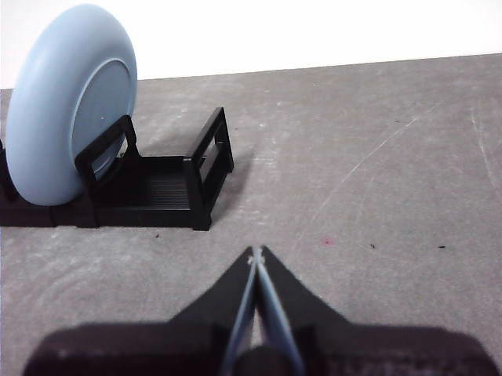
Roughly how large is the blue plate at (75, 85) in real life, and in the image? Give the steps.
Actual span ≈ 17.0 cm
Edges: (14, 184), (119, 23)
Apparent span = √((119 − 14)² + (184 − 23)²) = 192 px
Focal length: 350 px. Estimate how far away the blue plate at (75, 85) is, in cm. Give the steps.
Distance from the camera = focal length × actual span ÷ apparent span = 350 × 17.0 ÷ 192 = 31.0 cm
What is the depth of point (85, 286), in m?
0.291
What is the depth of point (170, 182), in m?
0.406
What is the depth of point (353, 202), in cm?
34.4
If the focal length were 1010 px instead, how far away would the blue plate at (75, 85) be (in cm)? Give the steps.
Distance from the camera = focal length × actual span ÷ apparent span = 1010 × 17.0 ÷ 192 = 89.4 cm
